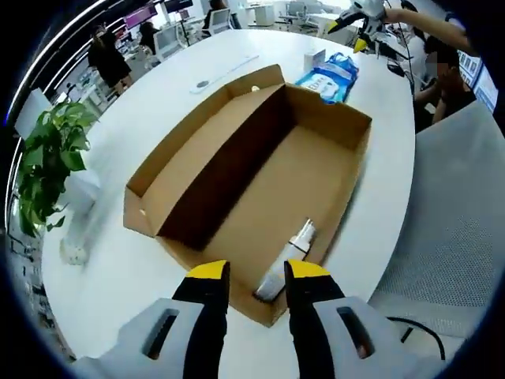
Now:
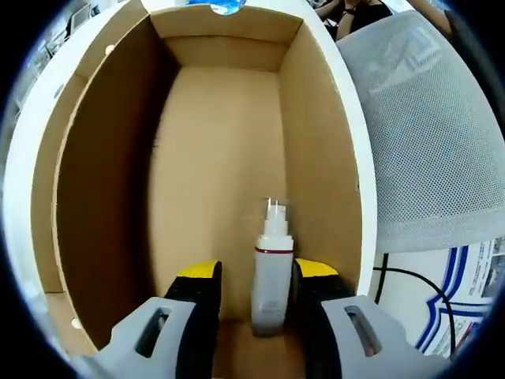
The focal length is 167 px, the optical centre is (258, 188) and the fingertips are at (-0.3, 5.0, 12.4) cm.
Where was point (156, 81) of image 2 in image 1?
[278, 127]
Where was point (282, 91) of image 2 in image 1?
[351, 164]
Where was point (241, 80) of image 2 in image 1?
[328, 149]
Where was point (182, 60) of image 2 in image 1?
[298, 120]
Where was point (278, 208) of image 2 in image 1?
[310, 226]
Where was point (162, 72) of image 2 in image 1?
[283, 122]
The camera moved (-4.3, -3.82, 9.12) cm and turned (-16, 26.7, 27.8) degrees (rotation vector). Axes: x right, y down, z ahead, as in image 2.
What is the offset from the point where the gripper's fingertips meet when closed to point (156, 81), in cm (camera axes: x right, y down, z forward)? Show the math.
Same point in image 1: (278, 127)
Lens distortion: too large to triangulate
Estimated depth ≈ 13.2 cm
Right of the camera ≈ -11.3 cm
Down from the camera ≈ -11.9 cm
From the fingertips = (right, down, depth) - fingertips = (-11.3, -11.9, 13.2) - (-0.3, 5.0, 12.4) = (-11.0, -16.9, 0.8) cm
Between the fingers? no
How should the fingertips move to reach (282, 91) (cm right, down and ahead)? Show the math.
Same point in image 1: (351, 164)
Lens distortion: too large to triangulate
Estimated depth ≈ 16.3 cm
Right of the camera ≈ 2.7 cm
Down from the camera ≈ -10.9 cm
From the fingertips = (right, down, depth) - fingertips = (2.7, -10.9, 16.3) - (-0.3, 5.0, 12.4) = (3.0, -15.9, 3.9) cm
Between the fingers? no
